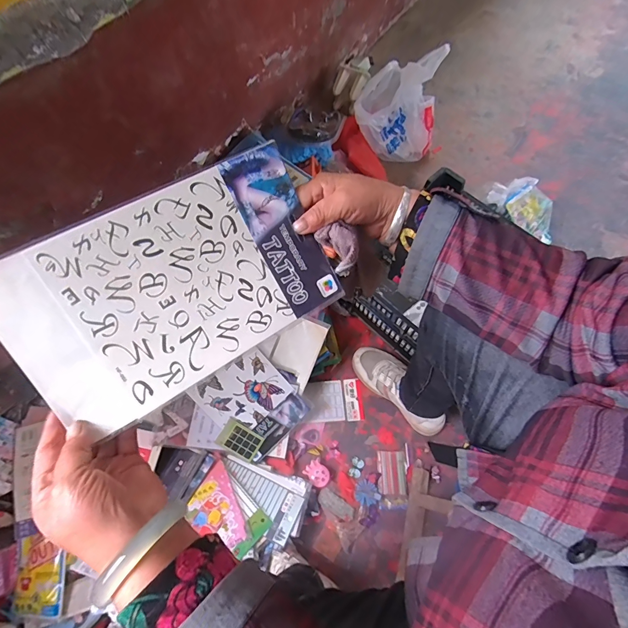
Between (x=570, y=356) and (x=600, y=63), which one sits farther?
(x=600, y=63)

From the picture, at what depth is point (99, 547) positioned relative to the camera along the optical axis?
23.2cm

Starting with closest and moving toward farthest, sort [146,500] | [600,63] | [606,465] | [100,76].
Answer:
[606,465] → [146,500] → [100,76] → [600,63]

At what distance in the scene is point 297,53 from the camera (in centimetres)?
110.5

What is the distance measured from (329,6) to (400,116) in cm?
47.3

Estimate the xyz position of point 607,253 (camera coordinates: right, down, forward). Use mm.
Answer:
(841, -173, 1015)

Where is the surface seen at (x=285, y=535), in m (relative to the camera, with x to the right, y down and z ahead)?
(-0.052, 0.398, 0.636)

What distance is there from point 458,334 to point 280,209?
0.838ft

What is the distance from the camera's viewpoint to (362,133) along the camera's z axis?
110.9cm

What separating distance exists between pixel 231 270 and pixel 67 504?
213 millimetres

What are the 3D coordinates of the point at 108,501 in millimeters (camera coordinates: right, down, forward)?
(-142, 129, 244)

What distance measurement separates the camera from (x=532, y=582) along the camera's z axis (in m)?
0.202

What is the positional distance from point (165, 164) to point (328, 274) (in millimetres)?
680

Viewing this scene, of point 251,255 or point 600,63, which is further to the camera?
point 600,63

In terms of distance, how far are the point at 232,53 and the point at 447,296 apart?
86.6 cm

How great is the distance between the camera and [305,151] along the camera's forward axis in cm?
99.9

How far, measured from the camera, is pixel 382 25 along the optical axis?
5.204ft

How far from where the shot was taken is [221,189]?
12.63 inches

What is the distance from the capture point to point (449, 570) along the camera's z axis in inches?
10.17

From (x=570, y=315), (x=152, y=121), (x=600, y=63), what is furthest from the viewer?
(x=600, y=63)

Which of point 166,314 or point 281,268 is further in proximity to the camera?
point 281,268

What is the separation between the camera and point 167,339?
1.033 ft

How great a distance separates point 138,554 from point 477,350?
1.224 feet
